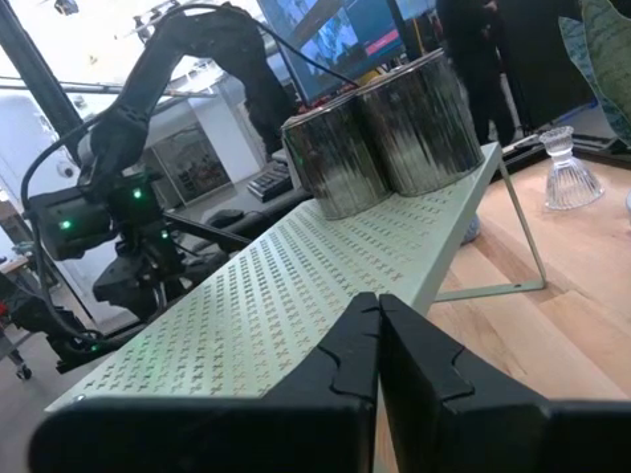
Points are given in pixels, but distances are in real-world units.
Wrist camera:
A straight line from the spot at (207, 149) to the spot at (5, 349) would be 2.35 metres long.
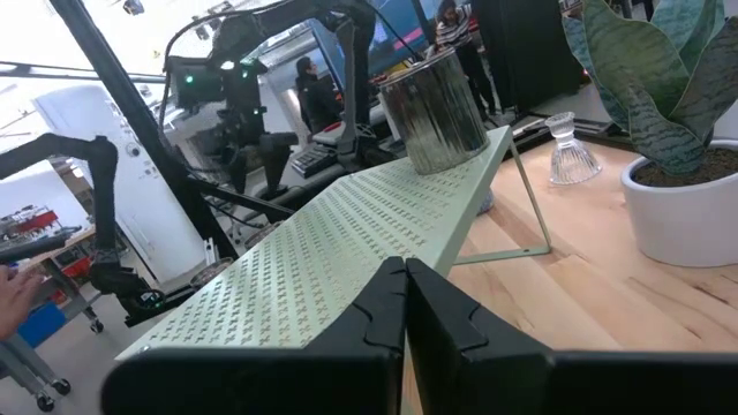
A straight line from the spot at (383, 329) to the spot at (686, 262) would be 0.37 metres long.
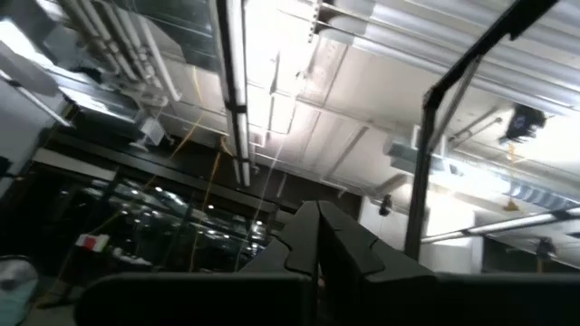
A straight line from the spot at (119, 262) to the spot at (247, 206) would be 1.70 metres long.
